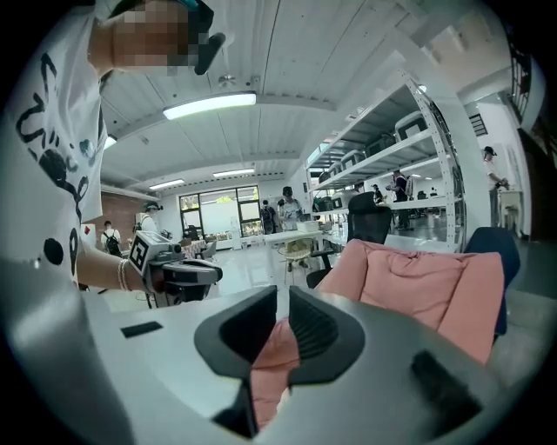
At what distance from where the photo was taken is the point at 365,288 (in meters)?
0.48

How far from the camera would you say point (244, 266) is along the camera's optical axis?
332.5 cm

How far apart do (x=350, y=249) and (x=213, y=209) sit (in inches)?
213.28

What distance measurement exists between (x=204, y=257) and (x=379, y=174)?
292.6 centimetres

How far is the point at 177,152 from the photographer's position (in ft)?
8.00

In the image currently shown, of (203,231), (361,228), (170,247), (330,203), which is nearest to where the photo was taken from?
(170,247)

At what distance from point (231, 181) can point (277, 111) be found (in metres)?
3.56

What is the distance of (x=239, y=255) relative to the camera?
13.987 feet

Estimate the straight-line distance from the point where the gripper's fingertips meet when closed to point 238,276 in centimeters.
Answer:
302.1

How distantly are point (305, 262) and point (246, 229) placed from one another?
333.2cm

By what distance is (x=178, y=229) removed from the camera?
15.372ft

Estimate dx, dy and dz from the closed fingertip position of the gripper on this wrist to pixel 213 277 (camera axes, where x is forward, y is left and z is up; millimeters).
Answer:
(96, 107, -41)

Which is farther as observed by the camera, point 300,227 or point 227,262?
point 227,262

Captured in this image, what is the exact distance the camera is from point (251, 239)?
5311 mm

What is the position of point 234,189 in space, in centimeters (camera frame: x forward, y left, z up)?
(507.7, 184.8, 136.4)

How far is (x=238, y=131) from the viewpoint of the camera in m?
2.35

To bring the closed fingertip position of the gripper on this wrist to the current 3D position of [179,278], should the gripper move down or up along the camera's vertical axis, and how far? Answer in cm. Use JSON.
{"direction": "down", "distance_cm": 4.3}

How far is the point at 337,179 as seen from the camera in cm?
148.0

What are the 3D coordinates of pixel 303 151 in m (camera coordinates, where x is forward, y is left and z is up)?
(3.405, -0.657, 2.032)

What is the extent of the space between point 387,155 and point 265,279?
268.4cm

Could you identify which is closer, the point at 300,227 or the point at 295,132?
the point at 300,227

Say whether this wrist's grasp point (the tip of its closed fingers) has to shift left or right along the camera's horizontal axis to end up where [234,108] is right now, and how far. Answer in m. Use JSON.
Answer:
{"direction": "left", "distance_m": 0.748}

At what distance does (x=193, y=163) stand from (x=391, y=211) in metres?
4.29

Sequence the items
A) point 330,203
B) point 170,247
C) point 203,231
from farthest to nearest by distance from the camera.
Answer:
point 203,231, point 330,203, point 170,247

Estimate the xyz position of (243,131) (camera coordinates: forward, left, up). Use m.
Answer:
(2.384, 0.776, 1.941)

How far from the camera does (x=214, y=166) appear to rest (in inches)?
130.03

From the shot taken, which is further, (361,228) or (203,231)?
(203,231)
